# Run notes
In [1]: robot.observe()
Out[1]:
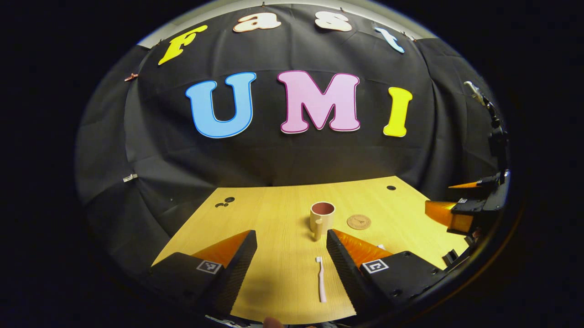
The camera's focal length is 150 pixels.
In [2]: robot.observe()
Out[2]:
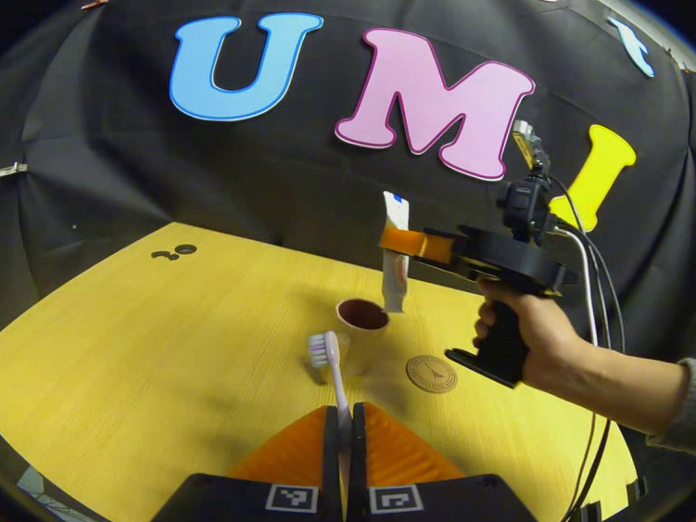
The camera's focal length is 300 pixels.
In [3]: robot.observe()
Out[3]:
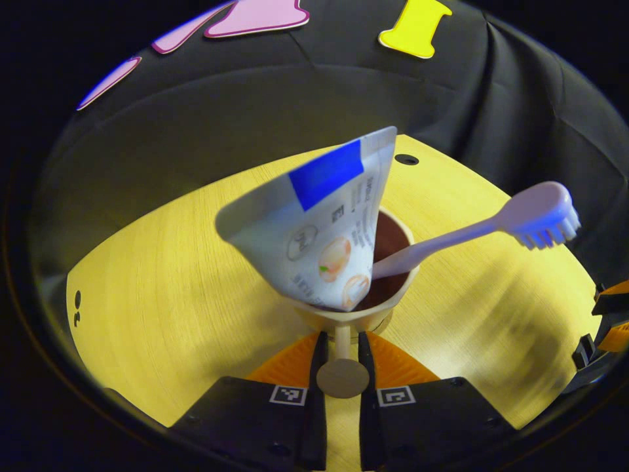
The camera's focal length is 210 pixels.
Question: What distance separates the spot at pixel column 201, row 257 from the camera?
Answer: Around 9.9 in

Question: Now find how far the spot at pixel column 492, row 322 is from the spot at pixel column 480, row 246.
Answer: Around 5.1 in

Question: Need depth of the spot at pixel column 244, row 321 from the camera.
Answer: Around 7.5 in

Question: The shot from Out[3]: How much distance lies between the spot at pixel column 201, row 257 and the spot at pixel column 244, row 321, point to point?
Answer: Around 4.7 in

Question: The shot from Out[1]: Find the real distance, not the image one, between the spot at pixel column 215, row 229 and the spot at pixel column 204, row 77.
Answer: Around 28.2 in

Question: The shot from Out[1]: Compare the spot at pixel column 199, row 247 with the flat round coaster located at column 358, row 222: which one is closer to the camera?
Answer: The spot at pixel column 199, row 247

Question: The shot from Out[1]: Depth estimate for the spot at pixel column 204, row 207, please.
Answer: Around 22.5 in

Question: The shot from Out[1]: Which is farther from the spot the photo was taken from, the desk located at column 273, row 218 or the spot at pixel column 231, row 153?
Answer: The spot at pixel column 231, row 153

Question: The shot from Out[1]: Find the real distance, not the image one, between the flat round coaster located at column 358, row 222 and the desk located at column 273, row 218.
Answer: Around 12.4 in

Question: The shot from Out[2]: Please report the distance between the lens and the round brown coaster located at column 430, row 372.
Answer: Around 16.8 in

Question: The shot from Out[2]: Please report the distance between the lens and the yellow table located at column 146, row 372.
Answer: Around 11.6 in

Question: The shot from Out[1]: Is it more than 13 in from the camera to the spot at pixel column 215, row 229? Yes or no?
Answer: Yes

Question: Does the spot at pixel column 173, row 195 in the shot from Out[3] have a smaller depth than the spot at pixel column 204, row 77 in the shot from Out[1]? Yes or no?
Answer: Yes

